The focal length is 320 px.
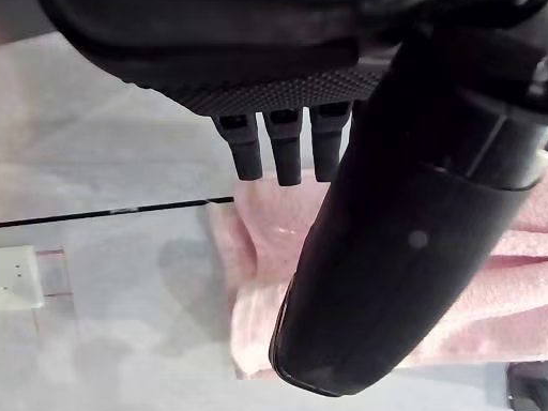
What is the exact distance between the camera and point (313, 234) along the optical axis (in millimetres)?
68

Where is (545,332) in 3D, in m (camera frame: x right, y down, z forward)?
(0.251, 0.118, 0.271)

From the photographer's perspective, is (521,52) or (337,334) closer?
(521,52)

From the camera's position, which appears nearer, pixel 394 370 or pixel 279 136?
pixel 279 136

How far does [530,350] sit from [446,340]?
74mm

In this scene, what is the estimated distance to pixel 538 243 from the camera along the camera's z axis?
26.0 cm

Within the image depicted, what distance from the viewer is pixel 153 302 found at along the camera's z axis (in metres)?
0.420

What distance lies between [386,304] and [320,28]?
48 mm

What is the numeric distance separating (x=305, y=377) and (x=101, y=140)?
42.5 centimetres

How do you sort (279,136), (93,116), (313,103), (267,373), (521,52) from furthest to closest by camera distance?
(93,116), (267,373), (279,136), (313,103), (521,52)

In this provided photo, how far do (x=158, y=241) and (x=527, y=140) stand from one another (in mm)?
414

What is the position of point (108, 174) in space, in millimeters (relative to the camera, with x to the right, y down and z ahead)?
(-198, -36, 423)

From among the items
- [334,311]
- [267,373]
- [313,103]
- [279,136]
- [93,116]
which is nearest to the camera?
[334,311]

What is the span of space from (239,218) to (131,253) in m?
0.174

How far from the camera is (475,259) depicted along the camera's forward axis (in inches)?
2.07

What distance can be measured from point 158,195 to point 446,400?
41.8 centimetres

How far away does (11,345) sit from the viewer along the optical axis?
1.518 feet

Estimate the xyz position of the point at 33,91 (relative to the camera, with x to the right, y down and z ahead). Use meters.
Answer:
(-0.291, -0.139, 0.437)

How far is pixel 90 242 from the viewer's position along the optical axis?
432mm

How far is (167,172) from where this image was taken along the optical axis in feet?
1.336

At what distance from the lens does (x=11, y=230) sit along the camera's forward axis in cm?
45.4

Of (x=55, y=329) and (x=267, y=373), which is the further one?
(x=55, y=329)

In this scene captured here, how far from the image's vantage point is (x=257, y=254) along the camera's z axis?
32.3 centimetres
